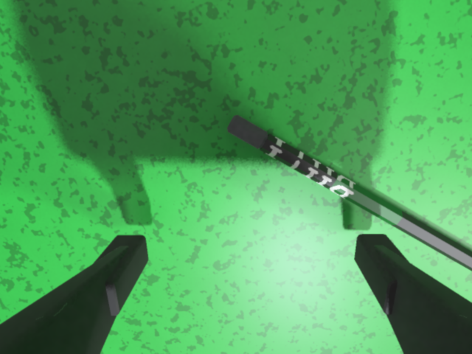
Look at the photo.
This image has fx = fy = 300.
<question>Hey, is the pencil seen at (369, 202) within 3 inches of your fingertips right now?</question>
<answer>Yes</answer>
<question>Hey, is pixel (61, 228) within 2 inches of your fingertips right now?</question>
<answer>No</answer>
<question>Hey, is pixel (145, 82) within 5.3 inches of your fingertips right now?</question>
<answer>Yes</answer>
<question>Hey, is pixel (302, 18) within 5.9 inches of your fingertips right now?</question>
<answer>Yes</answer>
